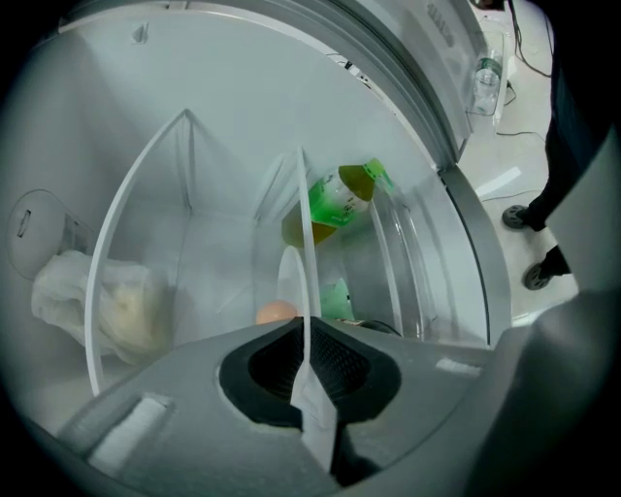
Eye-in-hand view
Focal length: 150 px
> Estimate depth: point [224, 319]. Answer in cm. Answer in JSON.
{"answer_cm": 30.7}
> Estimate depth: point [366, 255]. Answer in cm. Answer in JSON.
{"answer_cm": 43.9}
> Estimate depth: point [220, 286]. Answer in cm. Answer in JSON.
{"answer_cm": 32.9}
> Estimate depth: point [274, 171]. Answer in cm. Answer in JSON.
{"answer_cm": 27.7}
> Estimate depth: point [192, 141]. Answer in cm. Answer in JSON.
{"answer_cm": 17.9}
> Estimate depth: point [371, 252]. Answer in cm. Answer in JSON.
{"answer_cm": 42.8}
